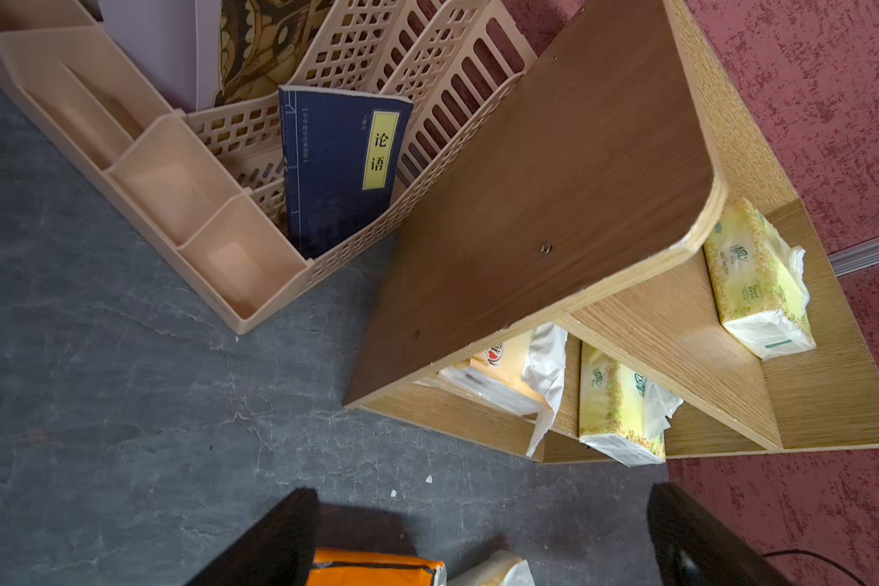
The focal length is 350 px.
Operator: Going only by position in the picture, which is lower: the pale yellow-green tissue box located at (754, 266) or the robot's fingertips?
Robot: In the picture, the robot's fingertips appear lower than the pale yellow-green tissue box located at (754, 266).
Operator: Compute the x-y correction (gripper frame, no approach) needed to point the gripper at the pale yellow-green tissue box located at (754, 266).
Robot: Move 24.3 cm to the right and 2.3 cm down.
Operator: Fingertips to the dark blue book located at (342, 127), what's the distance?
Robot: About 36.4 cm straight-line.
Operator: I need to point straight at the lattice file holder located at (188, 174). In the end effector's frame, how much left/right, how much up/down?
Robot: In gripper coordinates, pointing the fingers straight at the lattice file holder located at (188, 174) calls for a shift of 29.7 cm to the left and 4.2 cm up.
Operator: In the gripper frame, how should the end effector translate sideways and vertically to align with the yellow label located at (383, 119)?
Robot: The in-plane displacement from the gripper axis to the yellow label located at (383, 119) amounts to 10.8 cm to the left and 8.8 cm up.
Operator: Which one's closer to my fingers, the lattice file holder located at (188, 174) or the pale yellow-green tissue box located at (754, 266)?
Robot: Should be the pale yellow-green tissue box.
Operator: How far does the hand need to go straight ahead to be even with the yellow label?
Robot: Approx. 35.4 cm.
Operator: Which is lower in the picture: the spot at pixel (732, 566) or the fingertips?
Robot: The spot at pixel (732, 566) is lower in the picture.
